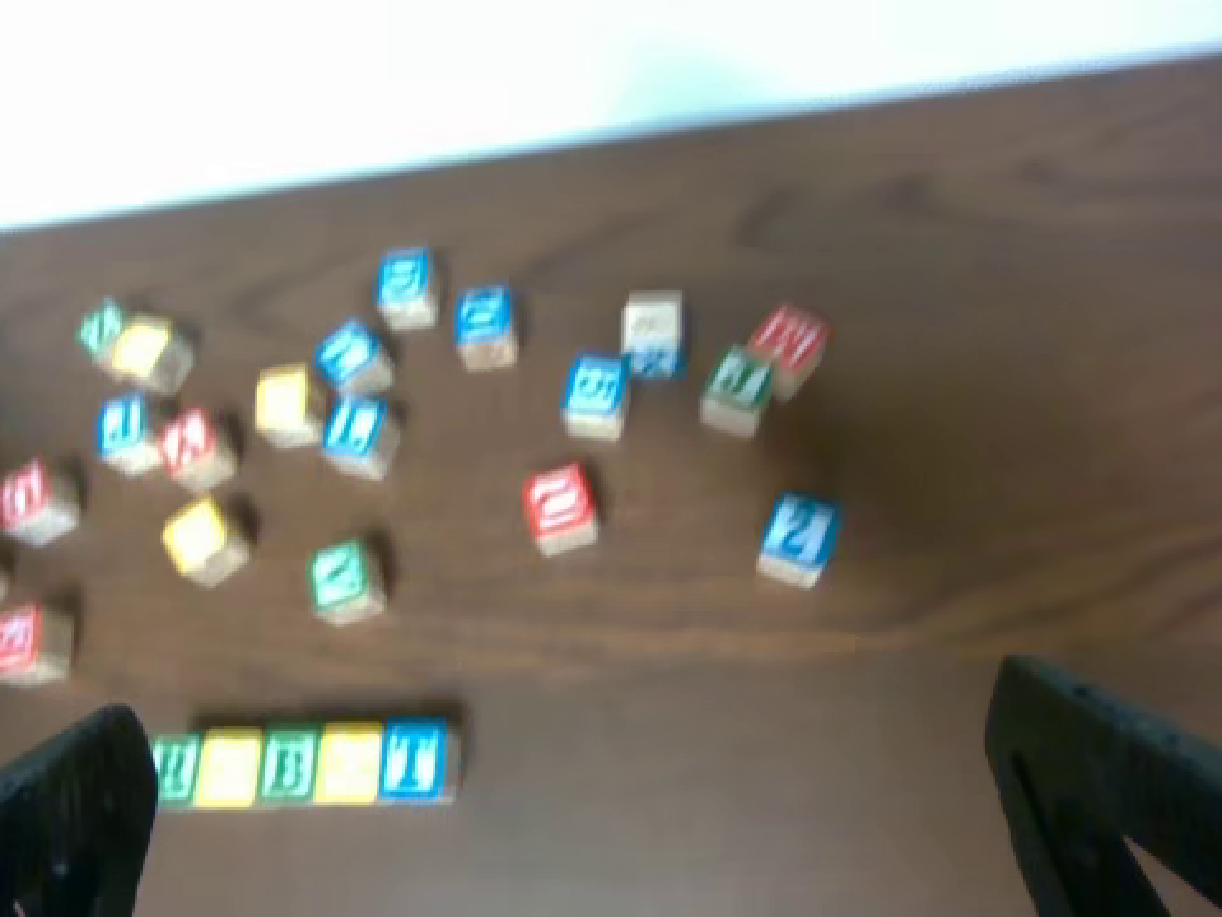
Prompt: The blue block at [416, 737] stays where it is. Does the green-edged block at [174, 747] need to be moved left or right to reach it?
Response: right

Prompt: Does the yellow block at [350, 750] come in narrower than 1.6 inches?
Response: yes

Prompt: Do you think the blue block at [416, 737] is narrow enough for the gripper fingers if they open to 0.5 inches?
Response: no

Prompt: What is the camera-frame offset (left/right, up/down, forward/back) of the green block at [291, 739] relative to the green-edged block at [174, 747]?
Response: right: 2.4 inches, up: 0.3 inches, back: 0.3 inches

